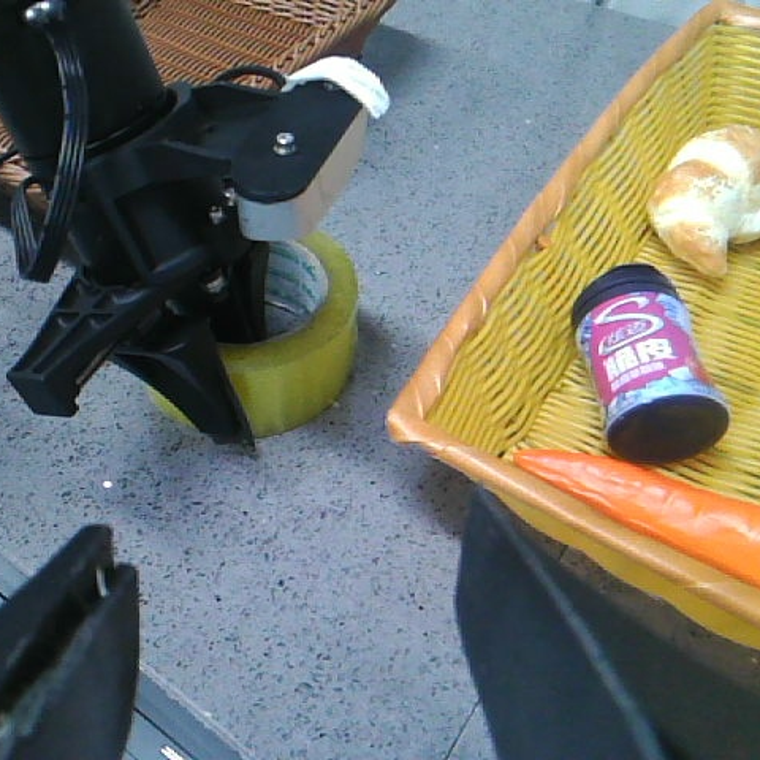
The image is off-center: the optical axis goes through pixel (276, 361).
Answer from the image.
What is the 3D position of the carrot relative to the camera, given as x, y, z in cm with axes x right, y down, z forward?
(16.5, 6.3, 28.5)
Position of the tape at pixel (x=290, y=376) w.r.t. the fingertips, camera axes x right, y down, z forward, in cm.
(0.3, -2.6, 22.6)
Give the vector from the gripper fingertips to the croissant in cm, in the camera frame with x right, y down, z forward.
(22.3, -11.6, 28.5)
